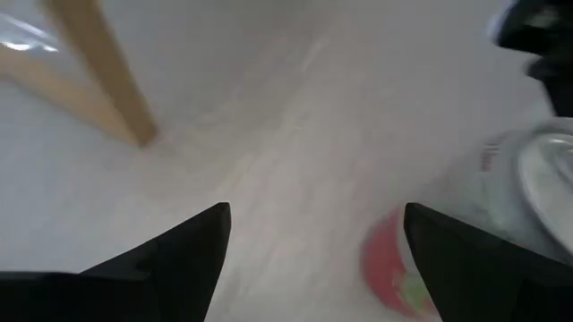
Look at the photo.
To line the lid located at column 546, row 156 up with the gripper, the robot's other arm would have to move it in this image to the left.
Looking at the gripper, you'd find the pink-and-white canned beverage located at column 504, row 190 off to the right in this shot.
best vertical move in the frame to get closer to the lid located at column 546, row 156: up
